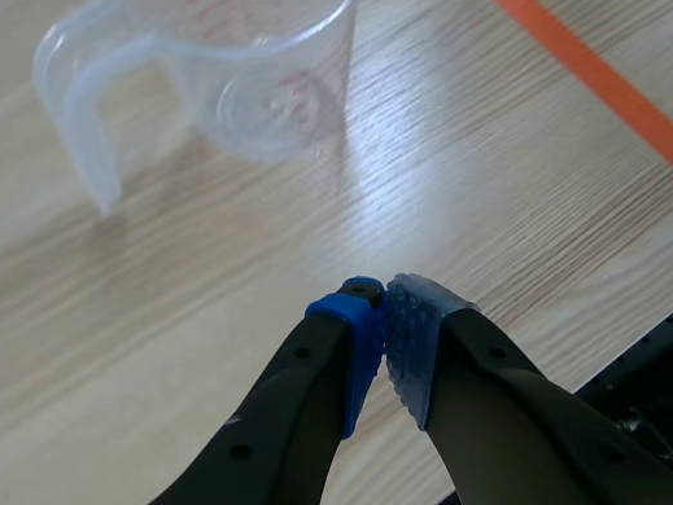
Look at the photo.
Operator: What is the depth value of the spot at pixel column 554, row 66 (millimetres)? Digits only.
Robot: 271
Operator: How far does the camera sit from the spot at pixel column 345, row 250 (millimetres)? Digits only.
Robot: 234
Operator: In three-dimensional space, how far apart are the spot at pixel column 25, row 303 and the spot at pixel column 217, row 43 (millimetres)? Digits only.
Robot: 166
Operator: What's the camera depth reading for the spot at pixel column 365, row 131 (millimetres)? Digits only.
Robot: 258
